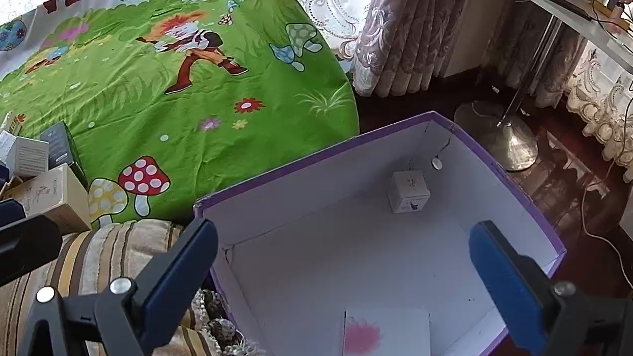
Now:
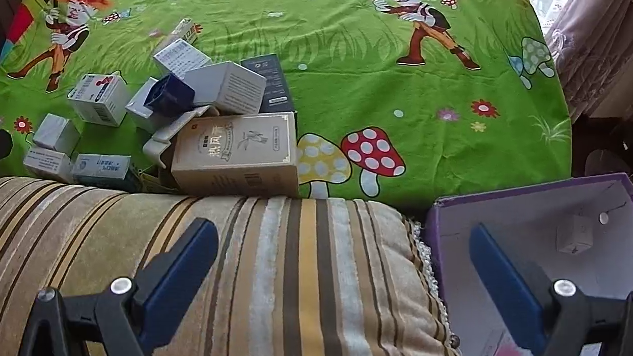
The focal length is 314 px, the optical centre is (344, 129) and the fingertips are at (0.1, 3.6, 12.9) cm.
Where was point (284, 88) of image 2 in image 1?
[67, 147]
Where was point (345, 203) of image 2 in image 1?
[114, 225]
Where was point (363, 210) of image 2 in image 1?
[126, 227]
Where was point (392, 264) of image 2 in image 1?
[132, 262]
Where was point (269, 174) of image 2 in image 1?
[55, 217]
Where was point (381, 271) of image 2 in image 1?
[119, 268]
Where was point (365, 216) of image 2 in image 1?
[123, 231]
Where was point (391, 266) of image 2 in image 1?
[131, 263]
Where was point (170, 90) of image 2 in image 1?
out of view
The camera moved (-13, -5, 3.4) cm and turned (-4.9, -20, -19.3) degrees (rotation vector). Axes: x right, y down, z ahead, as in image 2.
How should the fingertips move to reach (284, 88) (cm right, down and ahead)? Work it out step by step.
In image 1: (67, 147)
Lens distortion: too large to triangulate
Depth by eye ≈ 28.1 cm
Right of the camera = (x - centre x) × depth / focal length = (284 - 344) × 28.1 / 314 = -5.4 cm
Down from the camera = (y - centre y) × depth / focal length = (88 - 129) × 28.1 / 314 = -3.7 cm
Offset = (right, down, depth) - fingertips = (-5.4, -3.7, 28.1) - (0.1, 3.6, 12.9) = (-5.5, -7.3, 15.2) cm
If I closed now, would that point be between the fingertips? no
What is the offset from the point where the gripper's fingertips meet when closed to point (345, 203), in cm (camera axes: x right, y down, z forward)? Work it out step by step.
In image 1: (114, 225)
Lens distortion: too large to triangulate
Depth by eye ≈ 23.5 cm
Right of the camera = (x - centre x) × depth / focal length = (345 - 344) × 23.5 / 314 = 0.1 cm
Down from the camera = (y - centre y) × depth / focal length = (203 - 129) × 23.5 / 314 = 5.5 cm
Offset = (right, down, depth) - fingertips = (0.1, 5.5, 23.5) - (0.1, 3.6, 12.9) = (0.0, 1.9, 10.6) cm
If I closed now, would that point be between the fingertips? no
